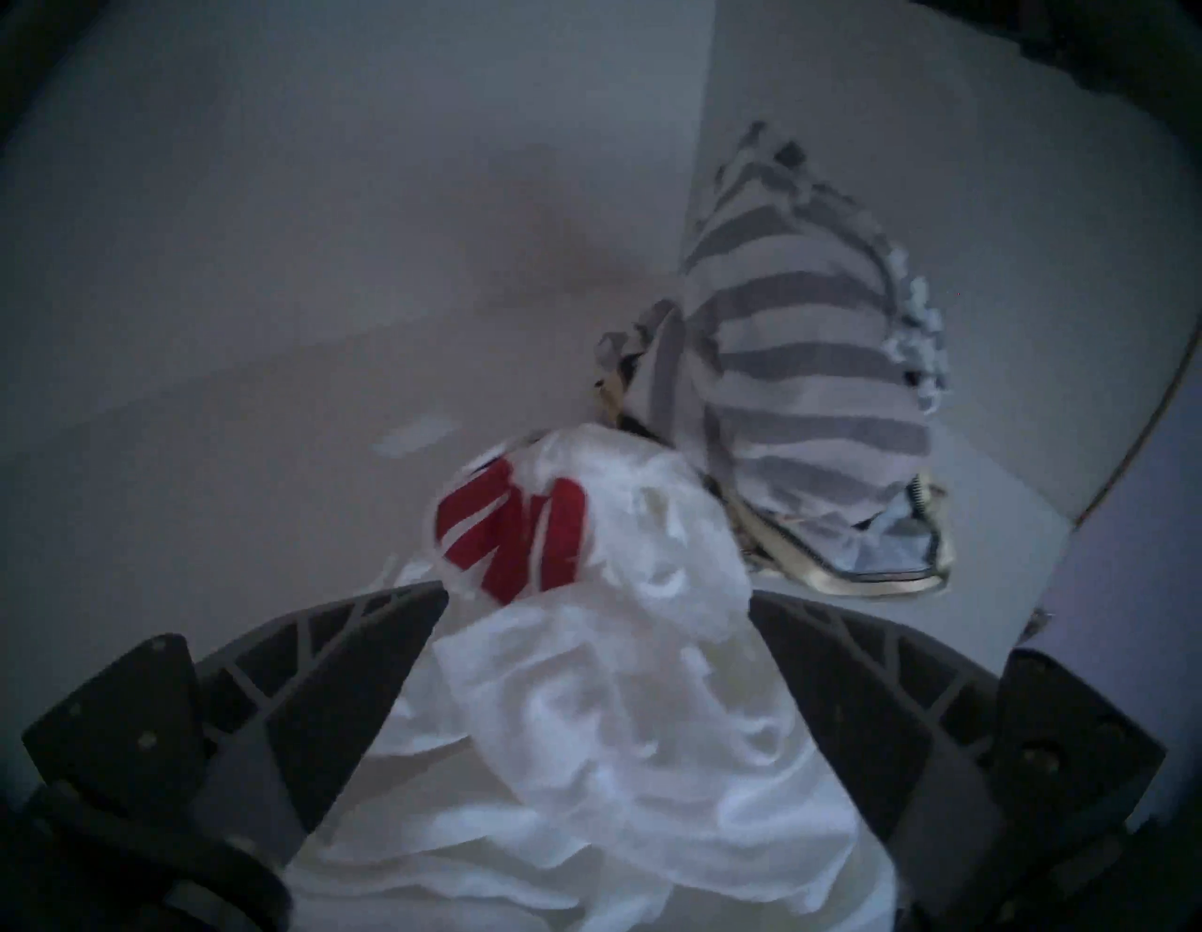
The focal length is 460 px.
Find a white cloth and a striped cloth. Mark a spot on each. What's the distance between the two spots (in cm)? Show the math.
White cloth: pixel (594, 755), depth ≈ 14.1 cm
Striped cloth: pixel (795, 373), depth ≈ 17.9 cm
Difference in the image plane ≈ 15.3 cm
Depth difference = 17.9 - 14.1 = 3.8 cm
Total distance = √(difference in the image plane² + depth difference²) = √(15.3² + 3.8²) = 15.8 cm
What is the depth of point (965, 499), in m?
0.31
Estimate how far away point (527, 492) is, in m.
0.21
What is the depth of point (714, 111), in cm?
46.6
